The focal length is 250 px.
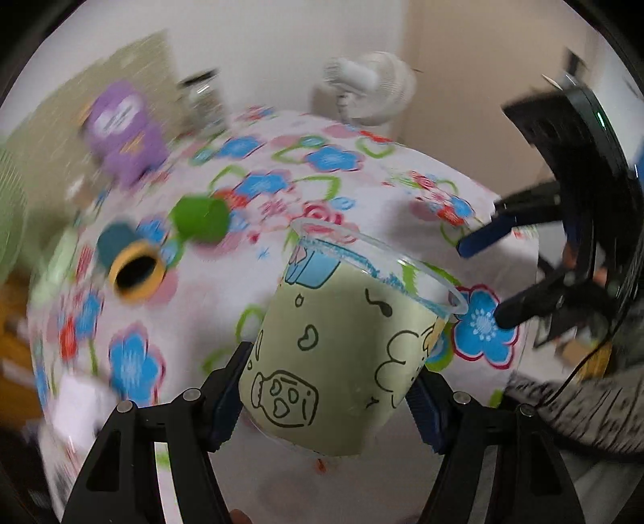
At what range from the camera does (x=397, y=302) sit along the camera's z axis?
71 millimetres

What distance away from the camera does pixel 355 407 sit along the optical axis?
0.241 ft

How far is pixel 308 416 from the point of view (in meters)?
0.074

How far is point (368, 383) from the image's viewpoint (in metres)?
0.073

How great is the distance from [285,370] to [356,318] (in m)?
0.029

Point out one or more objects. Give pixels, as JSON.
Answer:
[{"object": "table", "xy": [362, 193]}, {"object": "green cup", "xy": [200, 220]}]

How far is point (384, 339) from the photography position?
71mm

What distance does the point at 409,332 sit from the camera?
0.072 metres

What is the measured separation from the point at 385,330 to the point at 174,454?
2.90 inches

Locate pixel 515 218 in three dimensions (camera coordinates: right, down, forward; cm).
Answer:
(13.4, -4.1, 13.3)

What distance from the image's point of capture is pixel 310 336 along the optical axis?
0.244 feet

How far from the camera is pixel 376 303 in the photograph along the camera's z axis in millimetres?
71

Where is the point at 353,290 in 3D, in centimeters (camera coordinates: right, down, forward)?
(0.9, 0.4, 7.1)
